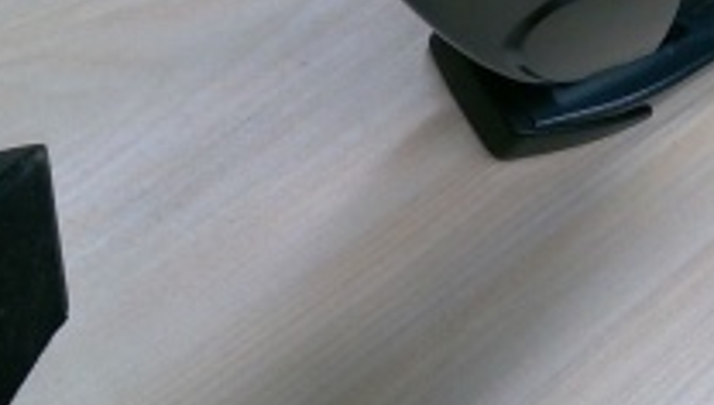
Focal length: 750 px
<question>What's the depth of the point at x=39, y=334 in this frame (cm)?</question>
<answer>~9.1 cm</answer>
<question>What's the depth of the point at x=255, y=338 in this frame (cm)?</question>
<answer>~18.2 cm</answer>
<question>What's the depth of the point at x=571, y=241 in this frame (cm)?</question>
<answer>~20.0 cm</answer>
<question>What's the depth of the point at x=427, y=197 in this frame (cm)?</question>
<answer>~20.0 cm</answer>
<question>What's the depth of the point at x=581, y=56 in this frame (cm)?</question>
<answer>~15.7 cm</answer>
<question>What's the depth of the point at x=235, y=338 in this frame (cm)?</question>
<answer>~18.2 cm</answer>
